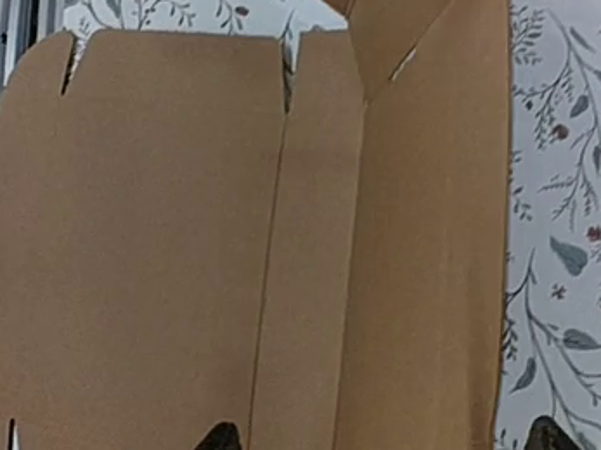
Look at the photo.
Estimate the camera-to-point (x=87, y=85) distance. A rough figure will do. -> 17 in
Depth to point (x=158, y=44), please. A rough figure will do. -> 17 in
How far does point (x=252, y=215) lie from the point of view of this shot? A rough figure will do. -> 16 in
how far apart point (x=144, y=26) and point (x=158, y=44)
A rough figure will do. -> 1 in
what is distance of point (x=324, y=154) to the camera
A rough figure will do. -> 15 in
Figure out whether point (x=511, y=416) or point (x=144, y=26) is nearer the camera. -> point (x=511, y=416)
